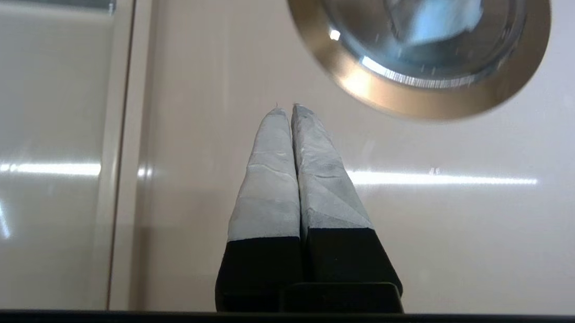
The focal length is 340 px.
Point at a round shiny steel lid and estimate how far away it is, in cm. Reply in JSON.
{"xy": [429, 48], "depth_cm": 36.0}
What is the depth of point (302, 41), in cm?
35.5
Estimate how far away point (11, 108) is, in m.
0.317
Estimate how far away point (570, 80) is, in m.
0.370
